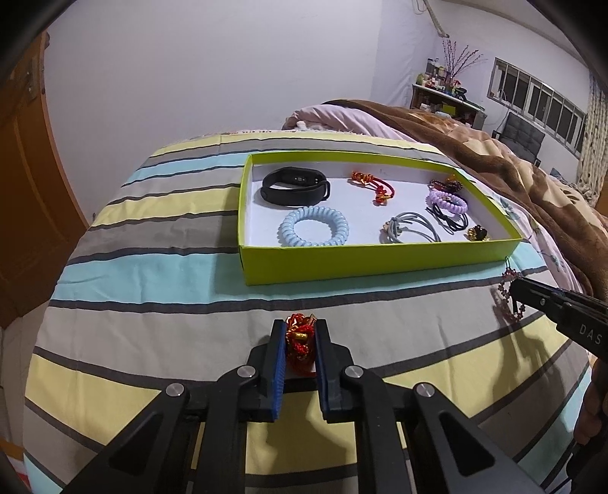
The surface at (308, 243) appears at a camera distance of 17.2 cm.
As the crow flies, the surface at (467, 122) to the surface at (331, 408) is 263.0 cm.
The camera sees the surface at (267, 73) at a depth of 95.7 cm.
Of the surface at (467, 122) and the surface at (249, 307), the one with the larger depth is the surface at (467, 122).
